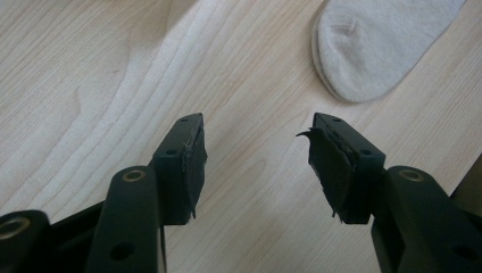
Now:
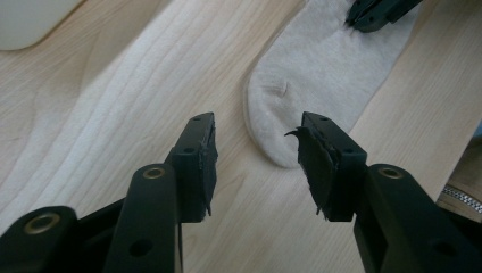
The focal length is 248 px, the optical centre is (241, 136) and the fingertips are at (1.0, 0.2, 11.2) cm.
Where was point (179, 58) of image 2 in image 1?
[250, 3]
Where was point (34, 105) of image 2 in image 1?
[129, 42]
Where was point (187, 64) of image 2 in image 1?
[259, 8]
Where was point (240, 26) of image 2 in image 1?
out of view
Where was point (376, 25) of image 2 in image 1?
out of view
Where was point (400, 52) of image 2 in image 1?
out of view
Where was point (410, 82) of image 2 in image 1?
[471, 30]
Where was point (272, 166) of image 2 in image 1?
[335, 101]
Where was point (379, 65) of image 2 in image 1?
[446, 9]
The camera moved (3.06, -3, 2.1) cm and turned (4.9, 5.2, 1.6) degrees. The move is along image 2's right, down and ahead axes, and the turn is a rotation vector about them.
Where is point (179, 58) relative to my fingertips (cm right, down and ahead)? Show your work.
Match in image 1: (250, 3)
Lens distortion: small
Without the rotation = (250, 3) rotated by (-4.9, -5.2, -1.6) degrees = (224, 29)
Shift in x = 224 - 179 = 45 px
Pixels from centre = 224 - 241 = -17 px
Depth = (focal length * move right - pixels from centre * move ahead) / shift = (248 * 3.06 - (-17) * 2.1) / 45 = (758.88 - (-35.7)) / 45 = 794.58 / 45 = 17.7 cm
Right of the camera = (x - centre x) * depth / focal length = (179 - 241) * 17.7 / 248 = -4.4 cm
Down from the camera = (y - centre y) * depth / focal length = (58 - 136) * 17.7 / 248 = -5.6 cm
From the fingertips = (right, down, depth) - fingertips = (-4.4, -5.6, 17.7) - (1.0, 0.2, 11.2) = (-5.4, -5.8, 6.5) cm
Between the fingers? no
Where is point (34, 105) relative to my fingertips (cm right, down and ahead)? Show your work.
Match in image 1: (129, 42)
Lens distortion: small
Without the rotation = (129, 42) rotated by (-4.9, -5.2, -1.6) degrees = (102, 65)
Shift in x = 102 - 34 = 68 px
Pixels from centre = 102 - 241 = -139 px
Depth = (focal length * move right - pixels from centre * move ahead) / shift = (248 * 3.06 - (-139) * 2.1) / 68 = (758.88 - (-291.9)) / 68 = 1050.78 / 68 = 15.5 cm
Right of the camera ≈ -13.1 cm
Down from the camera ≈ -2.0 cm
From the fingertips = (right, down, depth) - fingertips = (-13.1, -2.0, 15.5) - (1.0, 0.2, 11.2) = (-14.1, -2.2, 4.3) cm
Between the fingers? no
